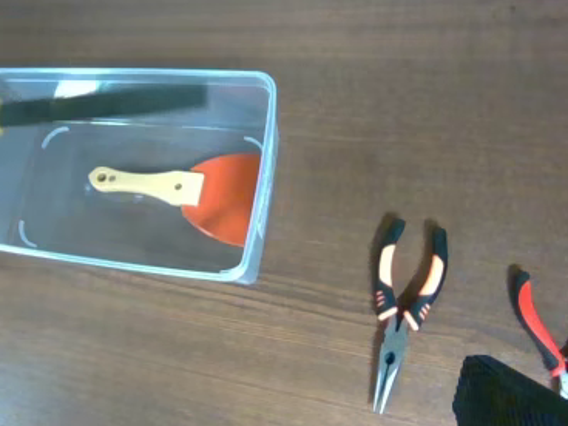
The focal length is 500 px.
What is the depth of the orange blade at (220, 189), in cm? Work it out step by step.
Actual size ~ 8.5 cm
Edge pixels: (212, 237), (226, 156)
Size in pixels = sqrt((226 - 212)**2 + (237 - 156)**2) = 82 px
Distance from the camera = focal length * actual size / size in pixels = 500 * 8.5 / 82 = 51.8 cm
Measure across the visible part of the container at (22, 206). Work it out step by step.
Actual size ~ 20.3 cm
Edge pixels: (95, 264), (118, 70)
Size in pixels = sqrt((118 - 95)**2 + (264 - 70)**2) = 195 px
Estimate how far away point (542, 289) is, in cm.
41.8
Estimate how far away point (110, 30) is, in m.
0.634
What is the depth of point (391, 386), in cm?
41.8
